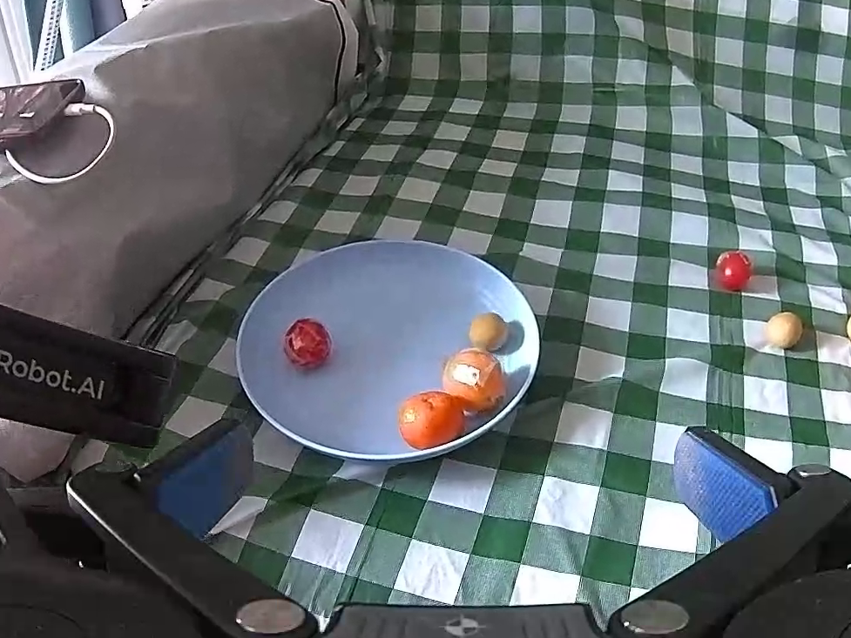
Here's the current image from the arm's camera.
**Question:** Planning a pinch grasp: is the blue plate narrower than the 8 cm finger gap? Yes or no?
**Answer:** No.

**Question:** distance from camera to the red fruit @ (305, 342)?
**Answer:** Approx. 40.8 cm.

